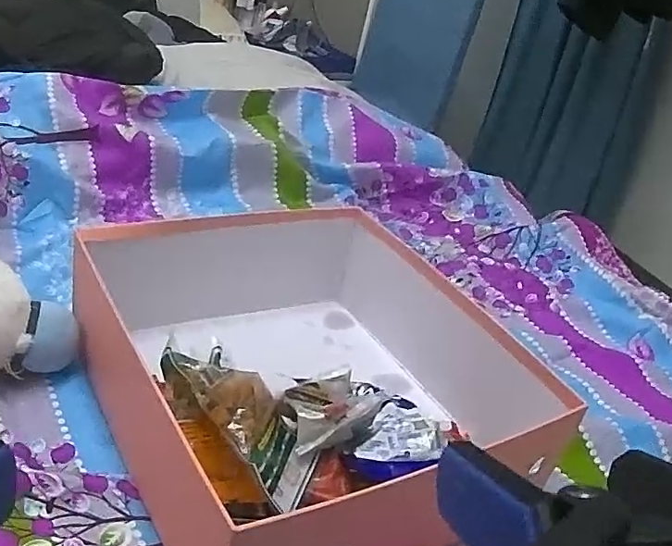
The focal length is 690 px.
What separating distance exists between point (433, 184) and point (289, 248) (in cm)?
40.6

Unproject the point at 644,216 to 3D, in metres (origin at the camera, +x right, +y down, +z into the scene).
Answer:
(1.173, -0.215, 2.430)

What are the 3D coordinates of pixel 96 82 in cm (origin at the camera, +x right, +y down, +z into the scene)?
(-30.7, -25.2, 84.5)

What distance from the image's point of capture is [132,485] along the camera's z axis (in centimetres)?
48.7

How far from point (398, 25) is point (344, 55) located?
239 millimetres

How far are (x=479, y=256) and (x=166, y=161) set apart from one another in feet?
1.445

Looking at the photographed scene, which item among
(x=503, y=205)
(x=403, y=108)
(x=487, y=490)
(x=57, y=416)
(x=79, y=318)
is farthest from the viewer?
(x=403, y=108)

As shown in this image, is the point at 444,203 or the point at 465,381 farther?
the point at 444,203

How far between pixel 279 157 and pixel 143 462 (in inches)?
22.99

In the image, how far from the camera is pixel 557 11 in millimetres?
2378

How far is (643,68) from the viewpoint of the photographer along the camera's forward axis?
219.2 centimetres

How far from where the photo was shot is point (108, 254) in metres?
0.599

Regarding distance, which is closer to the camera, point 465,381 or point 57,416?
point 57,416

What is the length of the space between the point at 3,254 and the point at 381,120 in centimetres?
67.6

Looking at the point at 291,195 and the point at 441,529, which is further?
the point at 291,195

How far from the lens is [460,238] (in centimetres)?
97.7

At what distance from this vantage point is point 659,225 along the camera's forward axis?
238.4 centimetres

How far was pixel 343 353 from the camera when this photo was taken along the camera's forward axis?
2.326ft

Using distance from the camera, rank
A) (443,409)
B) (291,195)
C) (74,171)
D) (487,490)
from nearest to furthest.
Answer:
1. (487,490)
2. (443,409)
3. (74,171)
4. (291,195)

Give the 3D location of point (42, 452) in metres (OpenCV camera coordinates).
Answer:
(-0.231, 0.144, 0.504)

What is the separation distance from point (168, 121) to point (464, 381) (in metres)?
0.534

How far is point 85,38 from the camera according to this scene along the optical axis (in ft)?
3.399

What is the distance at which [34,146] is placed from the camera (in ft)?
2.551
